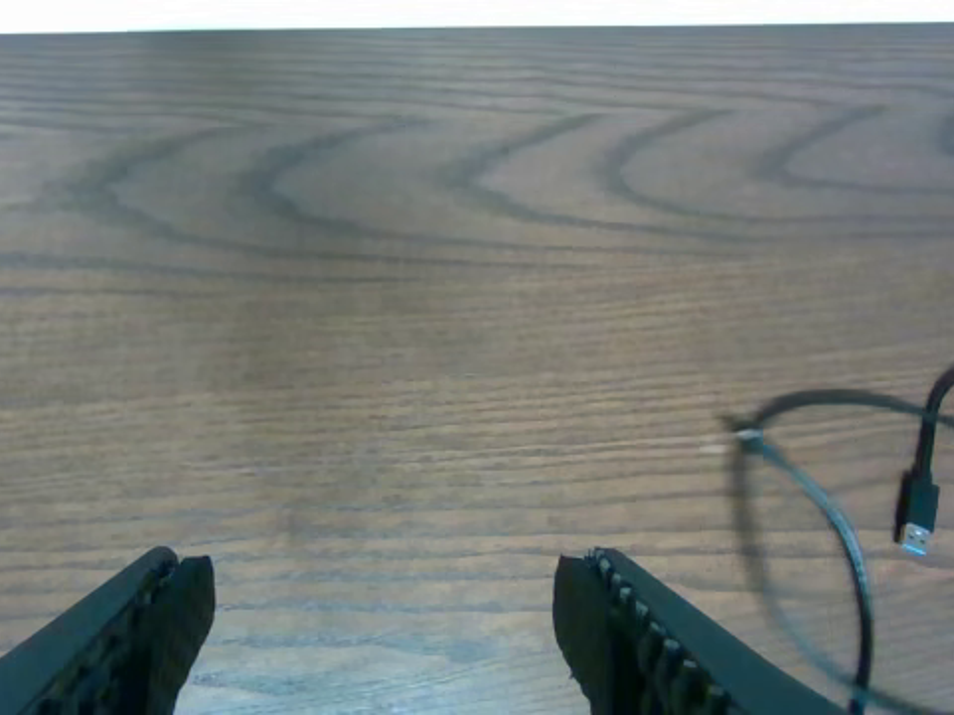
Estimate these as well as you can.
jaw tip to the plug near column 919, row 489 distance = 390mm
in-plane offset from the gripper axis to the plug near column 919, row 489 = 292mm right, then 146mm down
